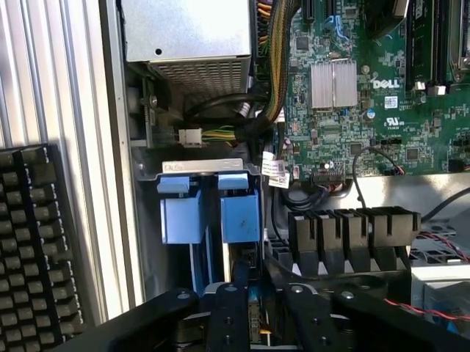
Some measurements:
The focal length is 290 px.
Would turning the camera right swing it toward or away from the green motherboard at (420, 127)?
Toward
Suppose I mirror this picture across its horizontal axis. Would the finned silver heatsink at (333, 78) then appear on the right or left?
Right
